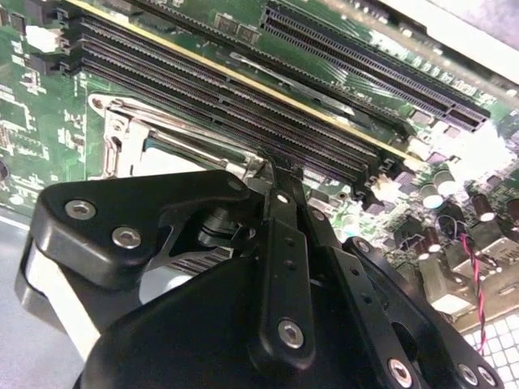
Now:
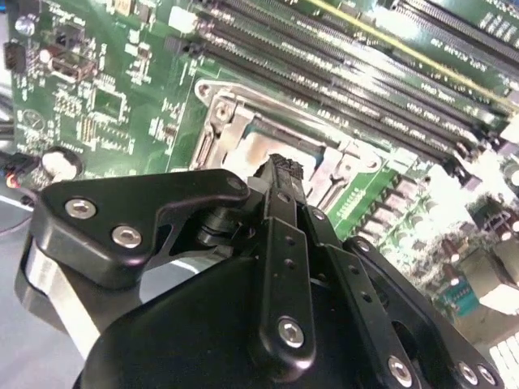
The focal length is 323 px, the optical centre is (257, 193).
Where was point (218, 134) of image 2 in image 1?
[119, 146]
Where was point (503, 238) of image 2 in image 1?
[421, 258]
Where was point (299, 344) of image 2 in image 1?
on the gripper
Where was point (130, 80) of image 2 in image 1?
[27, 90]
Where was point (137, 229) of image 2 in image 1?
on the gripper
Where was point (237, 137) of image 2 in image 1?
[138, 150]
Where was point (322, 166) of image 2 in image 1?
hidden
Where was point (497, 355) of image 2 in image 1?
hidden
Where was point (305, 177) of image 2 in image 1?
hidden
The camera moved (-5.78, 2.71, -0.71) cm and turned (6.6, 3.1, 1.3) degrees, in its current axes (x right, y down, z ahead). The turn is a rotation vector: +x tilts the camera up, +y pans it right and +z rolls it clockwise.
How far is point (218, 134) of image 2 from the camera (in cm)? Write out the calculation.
Same point in image 1: (119, 146)
Lens distortion: small
Without the rotation = (119, 146) rotated by (-6.6, -3.1, -1.3) degrees = (99, 186)
Disparity in x = 99 - 218 = -119 px
Pixels from centre = 99 - 257 = -158 px
Depth = (focal length * move right - pixels from centre * move ahead) / disparity = (323 * (-5.78) - (-158) * (-0.71)) / (-119) = (-1866.94 - 112.18) / (-119) = -1979.12 / (-119) = 16.6 cm
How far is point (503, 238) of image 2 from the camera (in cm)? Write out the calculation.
Same point in image 1: (421, 258)
Lens distortion: small
Without the rotation = (421, 258) rotated by (-6.6, -3.1, -1.3) degrees = (406, 292)
Disparity in x = 406 - 503 = -97 px
Pixels from centre = 406 - 257 = 149 px
Depth = (focal length * move right - pixels from centre * move ahead) / disparity = (323 * (-5.78) - 149 * (-0.71)) / (-97) = (-1866.94 - (-105.79)) / (-97) = -1761.15 / (-97) = 18.2 cm
